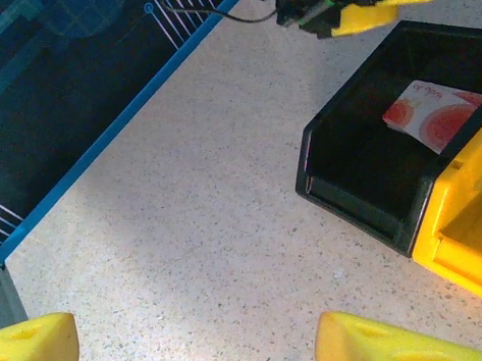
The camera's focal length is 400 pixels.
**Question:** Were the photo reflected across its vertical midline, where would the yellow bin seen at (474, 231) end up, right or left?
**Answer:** Left

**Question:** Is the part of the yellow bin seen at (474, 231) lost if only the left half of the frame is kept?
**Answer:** Yes

